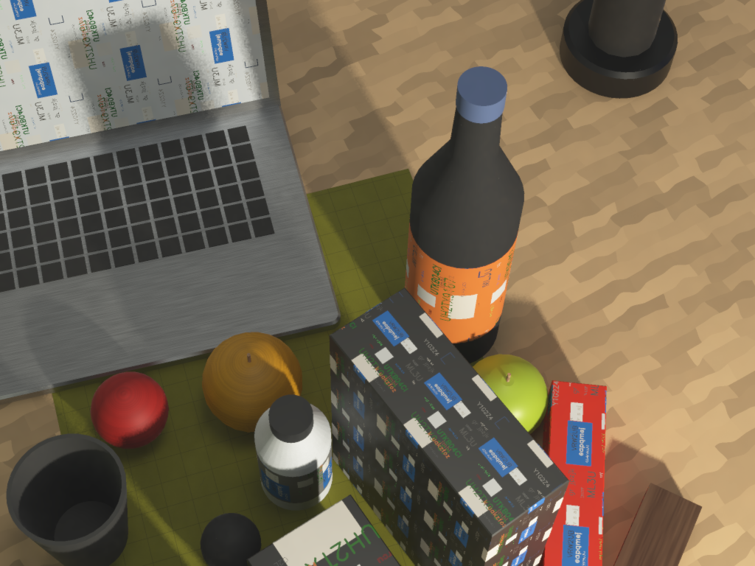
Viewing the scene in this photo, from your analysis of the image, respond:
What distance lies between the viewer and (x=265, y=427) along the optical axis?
0.924 metres

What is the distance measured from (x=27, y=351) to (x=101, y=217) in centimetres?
13.0

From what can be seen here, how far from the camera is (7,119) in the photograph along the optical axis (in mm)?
1102

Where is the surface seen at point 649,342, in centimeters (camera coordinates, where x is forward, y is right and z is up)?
(106.4, 21.5, -4.7)

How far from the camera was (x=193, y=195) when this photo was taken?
3.646 feet

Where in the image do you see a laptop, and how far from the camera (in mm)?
[145, 191], 1113 mm

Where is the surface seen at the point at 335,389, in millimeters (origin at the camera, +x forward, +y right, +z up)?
(896, -28, -71)

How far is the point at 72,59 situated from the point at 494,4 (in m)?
0.391

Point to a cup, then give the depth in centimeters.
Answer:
(71, 500), 97.7 centimeters

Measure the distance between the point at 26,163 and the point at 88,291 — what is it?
0.453 ft

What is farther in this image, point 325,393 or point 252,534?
point 325,393

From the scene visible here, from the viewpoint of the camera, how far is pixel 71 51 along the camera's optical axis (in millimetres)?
1077

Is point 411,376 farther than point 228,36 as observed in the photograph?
No

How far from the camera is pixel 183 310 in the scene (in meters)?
1.057

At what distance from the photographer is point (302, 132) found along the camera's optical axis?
3.807 ft

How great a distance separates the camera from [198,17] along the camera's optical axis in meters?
1.086

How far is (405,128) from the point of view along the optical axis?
3.820ft

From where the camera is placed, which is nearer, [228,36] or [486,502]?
[486,502]

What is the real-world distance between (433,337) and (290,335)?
9.39 inches
